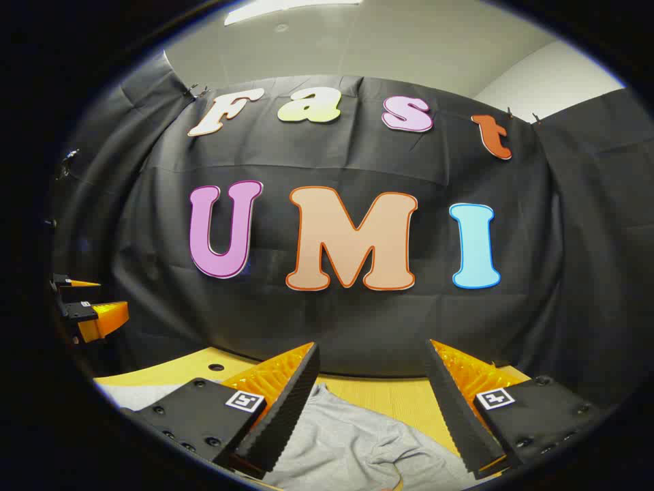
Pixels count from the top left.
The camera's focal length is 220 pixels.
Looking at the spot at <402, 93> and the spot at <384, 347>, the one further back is the spot at <402, 93>.
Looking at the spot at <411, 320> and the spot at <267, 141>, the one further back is the spot at <267, 141>.
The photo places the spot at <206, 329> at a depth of 23.5 inches.
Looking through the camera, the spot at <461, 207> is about 23.1 inches away.
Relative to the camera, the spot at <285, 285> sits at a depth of 23.5 inches.
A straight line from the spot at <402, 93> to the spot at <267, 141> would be 25.1 inches long.
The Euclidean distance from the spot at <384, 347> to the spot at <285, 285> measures 13.5 inches.
